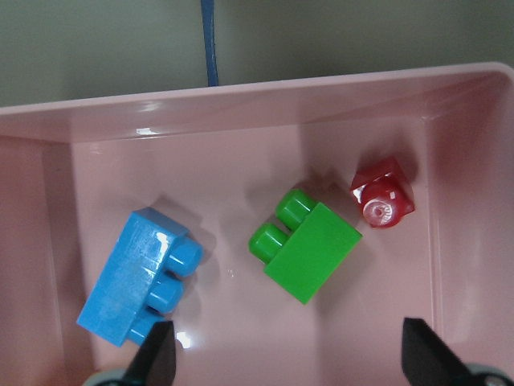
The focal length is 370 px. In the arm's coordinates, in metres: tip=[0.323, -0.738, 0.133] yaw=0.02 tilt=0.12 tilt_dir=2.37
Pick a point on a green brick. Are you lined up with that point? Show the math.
Green brick: pixel (302, 259)
Spot straight below the gripper: (288, 276)
Offset right in the image ≈ 0.010 m
Offset up in the image ≈ 0.013 m
Image right, in the arm's axes = (cos(yaw), sin(yaw)) = (cos(0.02), sin(0.02)) = (1.000, 0.020)
Image up, in the arm's axes = (-sin(yaw), cos(yaw)) = (-0.020, 1.000)
Move = offset right × image right + offset up × image up = 0.010 × (1.000, 0.020) + 0.013 × (-0.020, 1.000) = (0.010, 0.013) m
New position = tip + move = (0.323, -0.738) + (0.010, 0.013) = (0.333, -0.725) m
Length of the move = √(0.010² + 0.013²) = 0.016 m
Lined up (within 0.02 m)? 0.016 < 0.02, so yes
